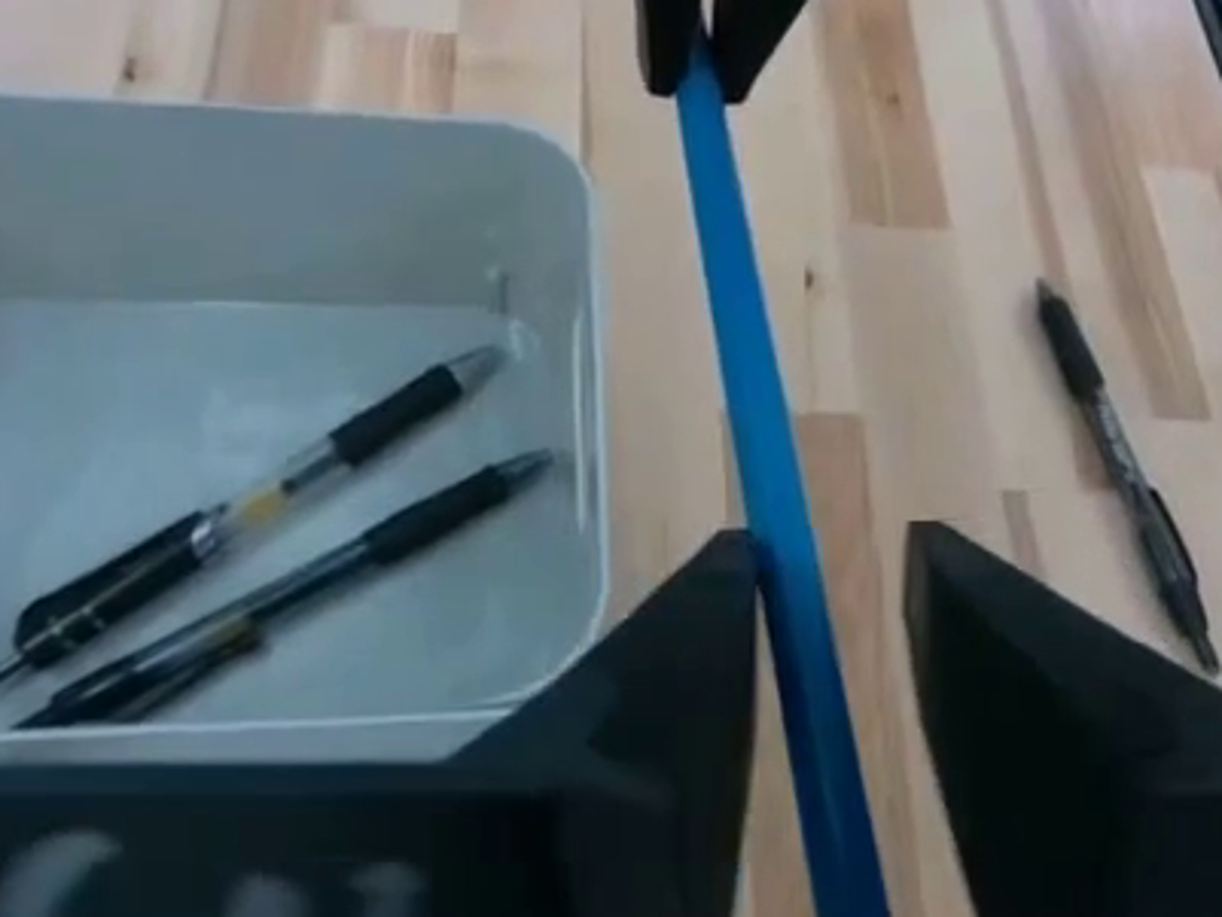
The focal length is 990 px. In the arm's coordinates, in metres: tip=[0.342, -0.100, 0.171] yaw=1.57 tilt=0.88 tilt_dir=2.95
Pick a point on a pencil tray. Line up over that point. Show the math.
Pencil tray: pixel (92, 293)
Going straight down, the gripper lands at: (633, 786)
Offset right in the picture ≈ -0.162 m
Offset up in the picture ≈ 0.126 m
Picture right, in the arm's axes = (cos(yaw), sin(yaw)) = (cos(1.57), sin(1.57)) = (0.001, 1.000)
Picture up, in the arm's axes = (-sin(yaw), cos(yaw)) = (-1.000, 0.001)
Move = offset right × picture right + offset up × picture up = -0.162 × (0.001, 1.000) + 0.126 × (-1.000, 0.001) = (-0.126, -0.162) m
Goal = tip + move = (0.342, -0.100) + (-0.126, -0.162) = (0.216, -0.262) m
Distance to move = √((-0.126)² + (-0.162)²) = 0.205 m
Lined up already (within 0.02 m)? 0.205 ≥ 0.02, so no
